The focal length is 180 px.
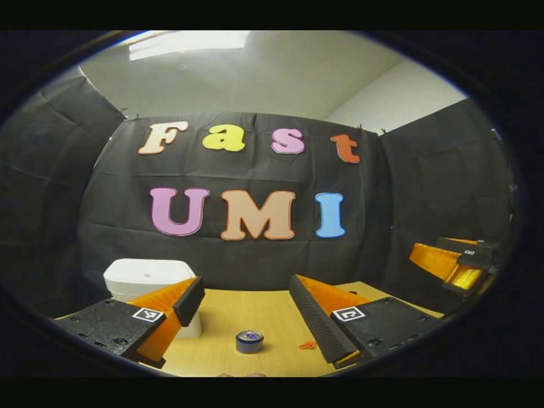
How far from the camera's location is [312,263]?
78.7 cm

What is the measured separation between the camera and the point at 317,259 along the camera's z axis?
0.790 meters

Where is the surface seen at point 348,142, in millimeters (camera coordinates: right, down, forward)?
(451, -398, 914)

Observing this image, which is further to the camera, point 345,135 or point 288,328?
point 345,135

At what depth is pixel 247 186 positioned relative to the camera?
818 millimetres

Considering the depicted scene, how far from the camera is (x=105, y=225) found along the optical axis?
62.2 cm

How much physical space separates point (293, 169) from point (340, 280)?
668mm

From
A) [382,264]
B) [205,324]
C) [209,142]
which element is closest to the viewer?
[205,324]

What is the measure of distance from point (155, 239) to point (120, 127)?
0.904 meters

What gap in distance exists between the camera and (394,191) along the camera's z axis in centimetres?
73.1

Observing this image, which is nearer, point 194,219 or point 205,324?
point 205,324

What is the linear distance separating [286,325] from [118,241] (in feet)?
2.913

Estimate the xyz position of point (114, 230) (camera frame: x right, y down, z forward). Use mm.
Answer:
(-800, 155, 640)

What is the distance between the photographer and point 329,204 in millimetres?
830

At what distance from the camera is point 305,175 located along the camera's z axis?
0.862 meters

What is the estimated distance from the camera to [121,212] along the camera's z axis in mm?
675

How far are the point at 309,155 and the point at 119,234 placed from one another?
1103 mm

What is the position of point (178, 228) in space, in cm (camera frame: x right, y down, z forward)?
(-43.8, 13.0, 74.9)

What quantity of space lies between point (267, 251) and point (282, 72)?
6.090 feet

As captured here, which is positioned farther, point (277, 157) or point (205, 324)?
point (277, 157)

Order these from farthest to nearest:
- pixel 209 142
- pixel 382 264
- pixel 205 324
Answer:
pixel 209 142, pixel 382 264, pixel 205 324

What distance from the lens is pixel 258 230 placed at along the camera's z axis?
79.8 cm

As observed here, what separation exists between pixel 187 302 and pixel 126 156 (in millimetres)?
1078
